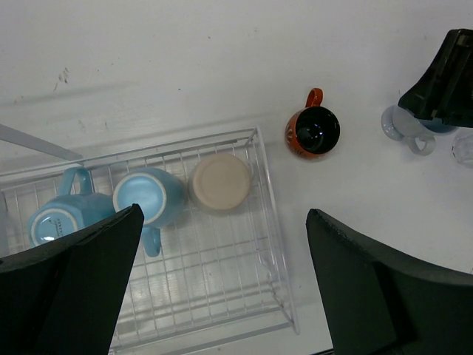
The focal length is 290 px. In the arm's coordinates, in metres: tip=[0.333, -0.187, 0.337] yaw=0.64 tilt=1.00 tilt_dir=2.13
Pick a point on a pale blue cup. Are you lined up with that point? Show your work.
Pale blue cup: at (151, 188)
Spot straight below the gripper: (212, 212)
Error right in the picture ~ -0.066 m
Error up in the picture ~ 0.025 m
Picture right, in the arm's axes = (cos(yaw), sin(yaw)) = (cos(0.64), sin(0.64)) = (0.802, 0.597)
Picture up, in the arm's axes = (-sin(yaw), cos(yaw)) = (-0.597, 0.802)
Move = error right * picture right + error up * picture up = -0.066 * (0.802, 0.597) + 0.025 * (-0.597, 0.802) = (-0.068, -0.019) m
New position = tip + move = (0.333, -0.187) + (-0.068, -0.019) = (0.265, -0.206) m
Length of the move = sqrt((-0.068)**2 + (-0.019)**2) = 0.071 m
Lined up (within 0.02 m)? 0.071 >= 0.02, so no
